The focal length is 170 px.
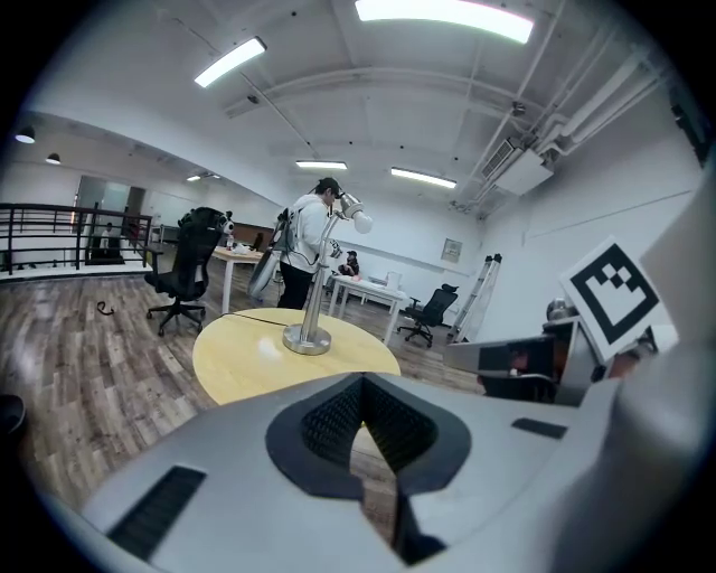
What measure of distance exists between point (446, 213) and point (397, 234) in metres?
1.432

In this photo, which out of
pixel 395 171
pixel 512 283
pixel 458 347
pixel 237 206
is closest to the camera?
pixel 458 347

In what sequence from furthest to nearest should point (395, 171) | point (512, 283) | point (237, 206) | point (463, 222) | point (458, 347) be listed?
point (237, 206), point (463, 222), point (395, 171), point (512, 283), point (458, 347)

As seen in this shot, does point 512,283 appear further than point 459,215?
No

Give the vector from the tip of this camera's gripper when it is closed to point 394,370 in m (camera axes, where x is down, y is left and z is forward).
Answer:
(0.197, -0.096, 0.364)

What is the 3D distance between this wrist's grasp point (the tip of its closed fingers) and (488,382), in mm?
104

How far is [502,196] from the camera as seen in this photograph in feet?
8.794

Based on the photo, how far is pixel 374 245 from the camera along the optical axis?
14.663 feet

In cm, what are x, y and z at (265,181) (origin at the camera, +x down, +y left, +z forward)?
(-300.4, 265.5, 393.0)

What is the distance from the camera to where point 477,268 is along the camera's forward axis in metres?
3.662

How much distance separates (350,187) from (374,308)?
353.5cm

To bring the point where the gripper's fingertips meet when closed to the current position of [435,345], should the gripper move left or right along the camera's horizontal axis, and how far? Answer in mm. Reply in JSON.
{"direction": "right", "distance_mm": 1308}

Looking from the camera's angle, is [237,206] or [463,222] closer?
[463,222]

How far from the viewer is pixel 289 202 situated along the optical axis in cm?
502.6

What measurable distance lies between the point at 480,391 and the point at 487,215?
409.5cm

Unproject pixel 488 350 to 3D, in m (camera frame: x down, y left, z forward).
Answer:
(0.052, -0.105, 0.114)

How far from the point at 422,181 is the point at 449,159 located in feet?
3.127

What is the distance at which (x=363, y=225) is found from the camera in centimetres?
43.0

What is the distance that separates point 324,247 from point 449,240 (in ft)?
14.369

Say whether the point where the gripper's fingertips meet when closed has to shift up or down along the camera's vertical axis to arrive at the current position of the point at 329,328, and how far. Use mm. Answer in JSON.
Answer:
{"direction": "down", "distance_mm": 110}

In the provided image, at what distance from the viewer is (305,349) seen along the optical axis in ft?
1.445

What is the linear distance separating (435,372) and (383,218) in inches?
151.87

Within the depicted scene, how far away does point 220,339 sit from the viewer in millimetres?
371

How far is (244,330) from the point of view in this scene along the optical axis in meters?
0.459

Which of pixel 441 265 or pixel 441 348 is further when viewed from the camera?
pixel 441 265

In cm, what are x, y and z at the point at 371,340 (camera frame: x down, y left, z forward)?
(20.7, -4.7, 64.6)

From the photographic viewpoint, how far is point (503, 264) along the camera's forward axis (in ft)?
8.464
